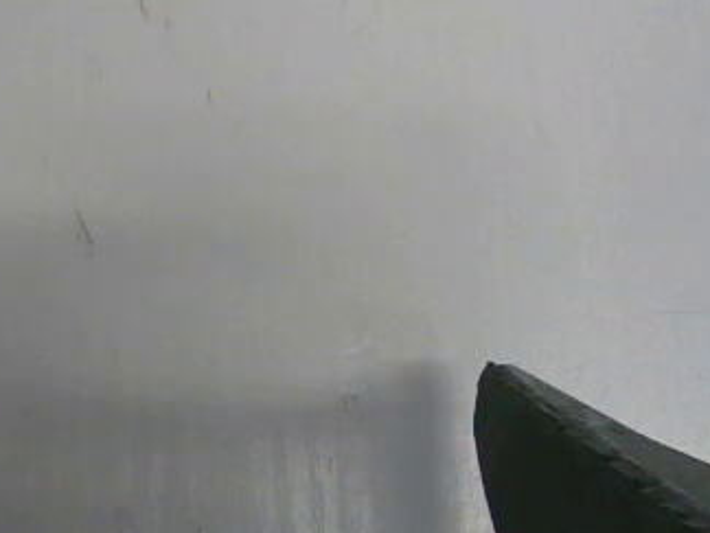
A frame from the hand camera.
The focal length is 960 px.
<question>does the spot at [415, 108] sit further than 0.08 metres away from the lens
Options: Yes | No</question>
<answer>Yes</answer>
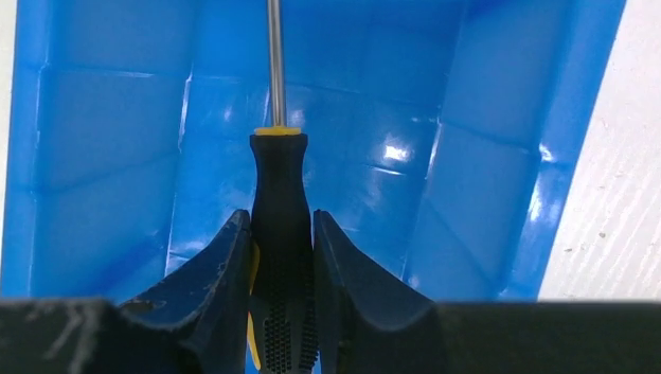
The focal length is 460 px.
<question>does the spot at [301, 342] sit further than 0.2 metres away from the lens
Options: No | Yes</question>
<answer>No</answer>
